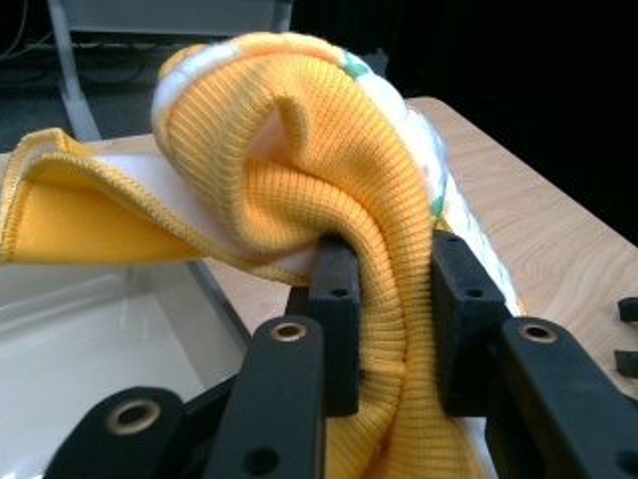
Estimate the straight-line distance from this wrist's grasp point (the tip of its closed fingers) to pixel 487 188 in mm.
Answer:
434

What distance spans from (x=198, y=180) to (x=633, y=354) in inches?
14.94

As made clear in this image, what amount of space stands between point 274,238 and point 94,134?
1.437m

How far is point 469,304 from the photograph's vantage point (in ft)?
0.236

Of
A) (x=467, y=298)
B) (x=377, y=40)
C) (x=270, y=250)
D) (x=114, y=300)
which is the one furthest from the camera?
(x=377, y=40)

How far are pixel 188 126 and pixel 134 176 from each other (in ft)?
0.064

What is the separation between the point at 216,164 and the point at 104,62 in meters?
1.937

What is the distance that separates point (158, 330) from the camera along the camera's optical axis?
290 mm

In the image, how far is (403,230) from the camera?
0.090 metres

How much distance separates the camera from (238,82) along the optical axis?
0.082 metres

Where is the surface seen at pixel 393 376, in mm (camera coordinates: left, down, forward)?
(-15, 27, 86)

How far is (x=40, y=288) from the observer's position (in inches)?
10.89

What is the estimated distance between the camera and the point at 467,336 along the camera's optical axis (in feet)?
0.241

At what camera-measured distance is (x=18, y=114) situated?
1.410m

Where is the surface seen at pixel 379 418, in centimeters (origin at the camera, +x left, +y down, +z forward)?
(-1.2, 3.5, 8.4)

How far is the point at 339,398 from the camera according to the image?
7.8 centimetres

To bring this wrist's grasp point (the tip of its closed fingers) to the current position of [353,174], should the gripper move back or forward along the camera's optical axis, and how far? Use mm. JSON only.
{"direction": "back", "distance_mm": 22}

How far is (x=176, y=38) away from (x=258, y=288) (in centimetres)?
181.2

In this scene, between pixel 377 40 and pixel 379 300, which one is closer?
pixel 379 300

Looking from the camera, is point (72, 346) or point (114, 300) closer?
point (72, 346)

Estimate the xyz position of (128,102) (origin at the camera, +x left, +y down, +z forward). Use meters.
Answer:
(0.672, -0.485, 1.564)

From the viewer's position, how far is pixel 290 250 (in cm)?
9.9

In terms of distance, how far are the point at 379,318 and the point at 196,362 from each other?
0.210 meters

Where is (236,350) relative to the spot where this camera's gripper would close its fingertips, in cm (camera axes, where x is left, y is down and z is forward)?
(5.6, 4.7, 9.8)

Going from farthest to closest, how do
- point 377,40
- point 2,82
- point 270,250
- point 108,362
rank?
1. point 377,40
2. point 2,82
3. point 108,362
4. point 270,250

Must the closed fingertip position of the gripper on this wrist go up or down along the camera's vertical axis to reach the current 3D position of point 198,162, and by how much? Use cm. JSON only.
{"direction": "up", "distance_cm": 2.2}
